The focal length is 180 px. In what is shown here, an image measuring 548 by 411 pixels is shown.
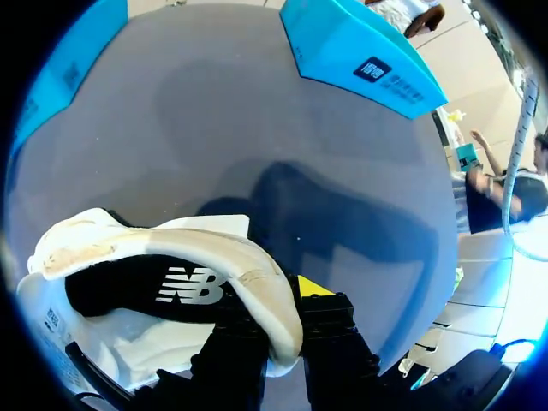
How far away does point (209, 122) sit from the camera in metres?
0.175

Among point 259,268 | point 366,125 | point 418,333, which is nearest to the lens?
point 259,268

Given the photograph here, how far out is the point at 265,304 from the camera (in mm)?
67

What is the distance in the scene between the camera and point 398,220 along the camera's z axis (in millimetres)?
283

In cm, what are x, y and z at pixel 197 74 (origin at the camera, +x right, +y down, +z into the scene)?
(-12.0, -18.5, 16.9)

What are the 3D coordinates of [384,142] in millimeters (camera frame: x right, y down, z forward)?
(190, -131, 292)

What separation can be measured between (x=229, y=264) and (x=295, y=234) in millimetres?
133

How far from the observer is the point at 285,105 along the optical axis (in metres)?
0.215

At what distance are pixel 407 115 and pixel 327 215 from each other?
0.394 m

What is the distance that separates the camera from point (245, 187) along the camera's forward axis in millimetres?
185

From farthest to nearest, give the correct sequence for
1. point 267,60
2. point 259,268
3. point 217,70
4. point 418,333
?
point 418,333 → point 267,60 → point 217,70 → point 259,268

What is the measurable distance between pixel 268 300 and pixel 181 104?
22.2cm

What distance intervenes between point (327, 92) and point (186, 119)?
223 mm

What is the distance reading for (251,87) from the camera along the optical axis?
0.198 m

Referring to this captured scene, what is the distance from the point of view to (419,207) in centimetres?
32.5

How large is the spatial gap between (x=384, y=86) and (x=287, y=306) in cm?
38.2

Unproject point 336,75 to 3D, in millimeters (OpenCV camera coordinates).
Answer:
(83, -224, 230)

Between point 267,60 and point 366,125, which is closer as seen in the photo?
point 267,60

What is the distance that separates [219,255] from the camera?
7.4 centimetres

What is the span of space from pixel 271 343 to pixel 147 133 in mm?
224

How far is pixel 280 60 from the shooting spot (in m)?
0.222

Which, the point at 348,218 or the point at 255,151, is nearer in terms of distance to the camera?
the point at 255,151

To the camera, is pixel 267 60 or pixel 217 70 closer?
pixel 217 70
